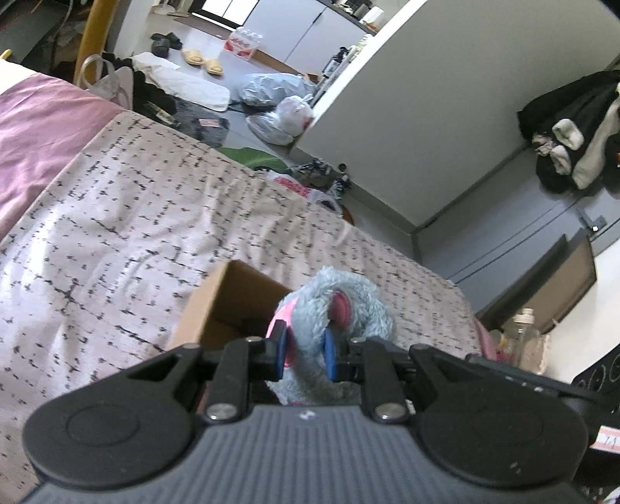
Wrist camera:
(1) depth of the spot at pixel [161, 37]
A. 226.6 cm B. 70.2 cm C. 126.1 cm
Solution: C
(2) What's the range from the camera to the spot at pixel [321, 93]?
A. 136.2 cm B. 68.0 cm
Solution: A
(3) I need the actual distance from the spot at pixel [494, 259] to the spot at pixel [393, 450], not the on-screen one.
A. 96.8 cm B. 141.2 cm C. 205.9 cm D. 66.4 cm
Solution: B
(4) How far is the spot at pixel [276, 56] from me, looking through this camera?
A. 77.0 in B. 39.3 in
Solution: A
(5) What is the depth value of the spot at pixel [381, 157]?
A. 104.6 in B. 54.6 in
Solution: B
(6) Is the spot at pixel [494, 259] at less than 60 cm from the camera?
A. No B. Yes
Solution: A
